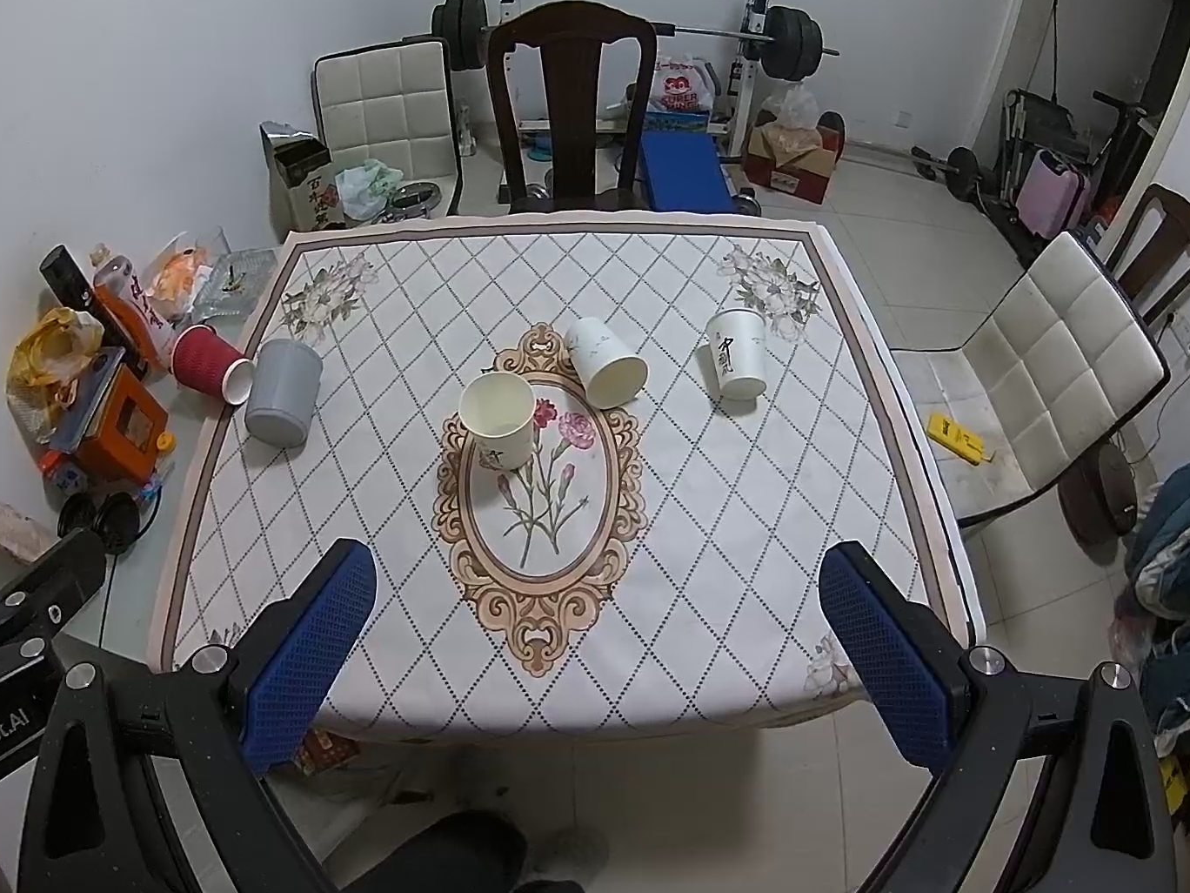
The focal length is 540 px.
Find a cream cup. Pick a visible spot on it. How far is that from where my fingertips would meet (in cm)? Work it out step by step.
Where the fingertips would meet: at (599, 539), depth ≈ 12.9 cm
Cream cup: at (497, 420), depth ≈ 49.2 cm
Forward = object depth - fingertip depth = 49.2 - 12.9 = 36.3 cm
Right of the fingertips ≈ -9.2 cm
Down from the fingertips ≈ -0.9 cm
Total distance = √(forward² + right² + down²) = √(36.3² + (-9.2)² + (-0.9)²) = 37.5 cm
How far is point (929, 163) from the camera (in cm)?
239.7
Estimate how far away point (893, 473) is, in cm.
55.3
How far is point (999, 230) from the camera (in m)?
2.209
